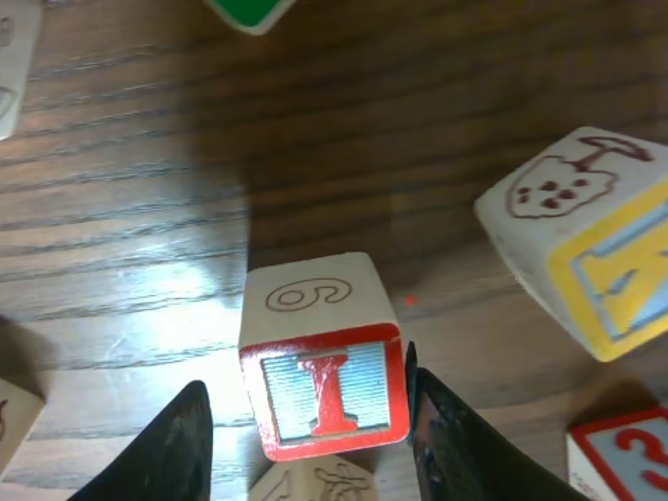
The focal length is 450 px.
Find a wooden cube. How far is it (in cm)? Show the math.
Location: (324, 479)
Edge pixels: (260, 478), (372, 478)
Size in pixels = 372 - 260 = 112 px
Physical size ≈ 3.3 cm
Distance from the camera = focal length × physical size / size in pixels = 450 × 3.3 / 112 = 13.3 cm
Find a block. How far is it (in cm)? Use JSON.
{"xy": [610, 223], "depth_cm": 7.5}
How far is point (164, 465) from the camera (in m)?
0.065
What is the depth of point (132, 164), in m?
0.098
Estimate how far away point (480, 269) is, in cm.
11.3
